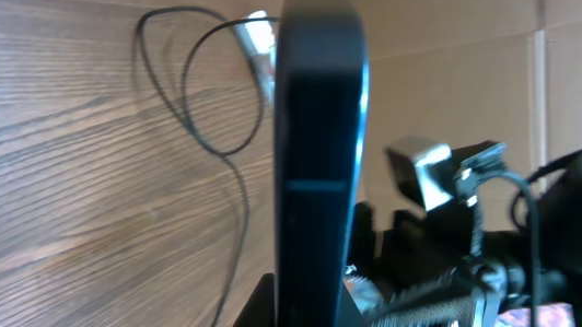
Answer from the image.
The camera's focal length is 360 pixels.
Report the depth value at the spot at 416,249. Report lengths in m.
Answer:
around 0.244m
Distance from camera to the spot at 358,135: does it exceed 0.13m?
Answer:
no
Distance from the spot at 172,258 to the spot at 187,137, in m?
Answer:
around 0.154m
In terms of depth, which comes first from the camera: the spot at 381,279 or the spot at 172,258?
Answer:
the spot at 381,279
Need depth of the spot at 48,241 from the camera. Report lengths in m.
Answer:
around 0.309m
